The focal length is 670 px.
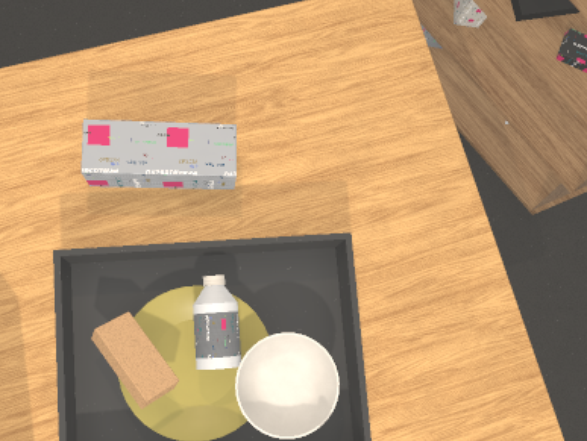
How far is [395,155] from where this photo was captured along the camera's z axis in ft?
3.412

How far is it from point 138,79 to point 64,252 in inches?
11.68

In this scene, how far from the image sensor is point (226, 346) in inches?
34.43

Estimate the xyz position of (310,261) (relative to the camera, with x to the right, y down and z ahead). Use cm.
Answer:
(2.5, 6.1, 98.5)

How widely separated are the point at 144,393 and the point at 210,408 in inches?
4.60

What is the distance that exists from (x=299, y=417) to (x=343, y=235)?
0.844ft

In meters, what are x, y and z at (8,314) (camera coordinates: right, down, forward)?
(-0.395, 0.130, 0.915)

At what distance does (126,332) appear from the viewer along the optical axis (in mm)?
875

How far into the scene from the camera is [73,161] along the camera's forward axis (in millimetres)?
970

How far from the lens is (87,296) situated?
0.932 meters

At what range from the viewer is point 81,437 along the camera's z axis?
0.893 meters

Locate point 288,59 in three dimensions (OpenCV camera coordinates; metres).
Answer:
(-0.007, -0.249, 1.048)

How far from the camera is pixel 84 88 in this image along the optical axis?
3.262 ft

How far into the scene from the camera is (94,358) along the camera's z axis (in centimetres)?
91.6

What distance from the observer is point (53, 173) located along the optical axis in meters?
0.963

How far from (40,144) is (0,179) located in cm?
7.4
